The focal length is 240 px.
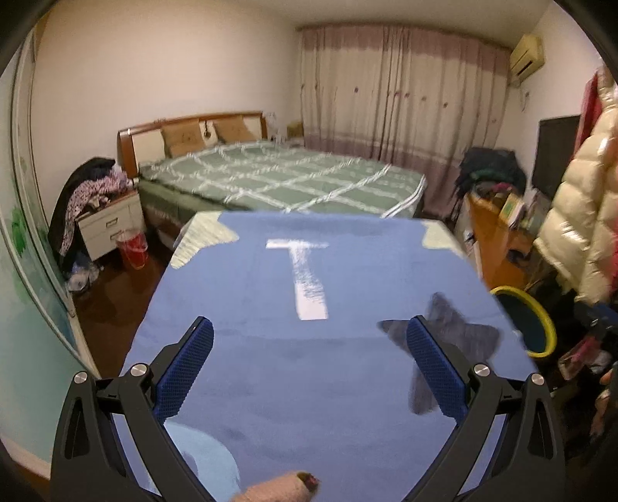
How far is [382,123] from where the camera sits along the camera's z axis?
8.754 ft

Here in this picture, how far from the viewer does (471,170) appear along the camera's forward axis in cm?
191.7

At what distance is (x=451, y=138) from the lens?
2.269m

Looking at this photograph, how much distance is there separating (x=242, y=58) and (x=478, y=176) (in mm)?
3013

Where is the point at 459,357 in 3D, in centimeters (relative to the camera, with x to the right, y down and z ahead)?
(5.9, 4.0, 7.2)

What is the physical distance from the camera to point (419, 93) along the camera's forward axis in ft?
7.263

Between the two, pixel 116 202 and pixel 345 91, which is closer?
pixel 116 202

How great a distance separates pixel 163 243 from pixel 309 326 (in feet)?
6.070

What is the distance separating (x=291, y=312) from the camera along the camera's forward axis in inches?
12.94

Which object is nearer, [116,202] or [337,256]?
[337,256]

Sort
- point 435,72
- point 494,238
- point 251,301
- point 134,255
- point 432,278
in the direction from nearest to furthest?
point 251,301 < point 432,278 < point 494,238 < point 134,255 < point 435,72

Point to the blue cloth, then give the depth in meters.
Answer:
(309, 348), 0.280 meters

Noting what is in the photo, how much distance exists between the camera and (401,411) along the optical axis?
0.206 meters

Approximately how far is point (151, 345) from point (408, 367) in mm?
335

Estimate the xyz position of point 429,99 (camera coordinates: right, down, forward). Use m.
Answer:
(1.517, -1.913, 2.188)

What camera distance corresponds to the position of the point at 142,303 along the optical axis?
127.0 cm

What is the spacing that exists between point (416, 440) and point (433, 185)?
3.033 metres

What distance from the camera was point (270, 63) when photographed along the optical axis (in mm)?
2480
